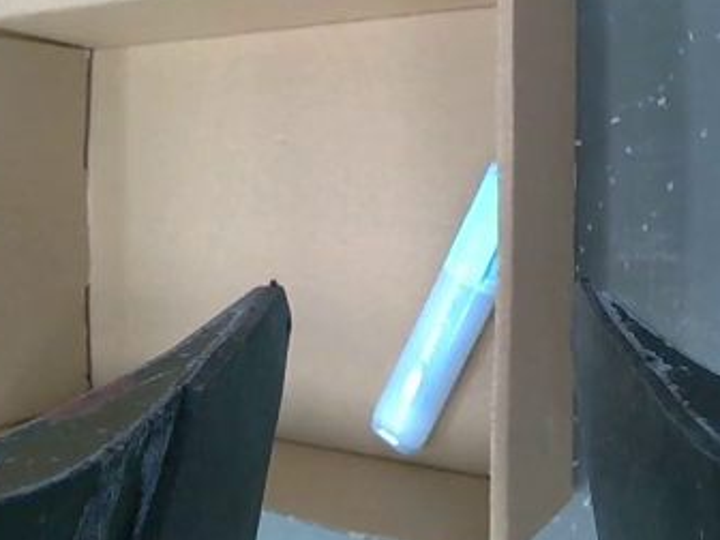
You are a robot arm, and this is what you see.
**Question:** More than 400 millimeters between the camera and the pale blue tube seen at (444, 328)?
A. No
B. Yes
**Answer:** A

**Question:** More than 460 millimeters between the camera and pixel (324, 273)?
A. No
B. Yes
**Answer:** A

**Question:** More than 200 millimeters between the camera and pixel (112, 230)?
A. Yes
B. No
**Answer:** A

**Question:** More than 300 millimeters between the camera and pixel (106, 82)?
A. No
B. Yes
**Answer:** B

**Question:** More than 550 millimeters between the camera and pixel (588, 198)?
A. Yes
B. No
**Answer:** B

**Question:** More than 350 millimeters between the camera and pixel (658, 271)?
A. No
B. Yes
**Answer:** A

